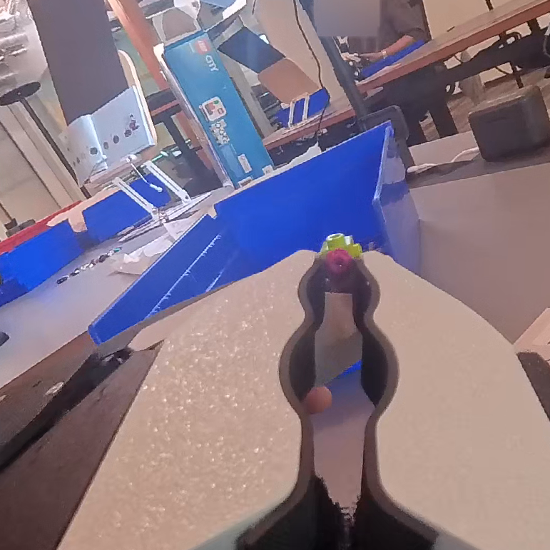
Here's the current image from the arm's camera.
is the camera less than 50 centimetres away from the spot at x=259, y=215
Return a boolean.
false
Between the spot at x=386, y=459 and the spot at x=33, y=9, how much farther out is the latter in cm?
Estimated 141.4 centimetres.
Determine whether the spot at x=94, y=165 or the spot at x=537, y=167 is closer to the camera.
The spot at x=537, y=167 is closer to the camera.
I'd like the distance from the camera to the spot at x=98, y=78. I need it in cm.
Close to 136.1 centimetres.
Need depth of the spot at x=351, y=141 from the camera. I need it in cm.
Roughly 58.4 centimetres from the viewpoint.
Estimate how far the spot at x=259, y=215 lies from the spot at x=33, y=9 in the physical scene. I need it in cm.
Close to 116.8 centimetres.
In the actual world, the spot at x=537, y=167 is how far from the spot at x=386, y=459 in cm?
~55.1 centimetres
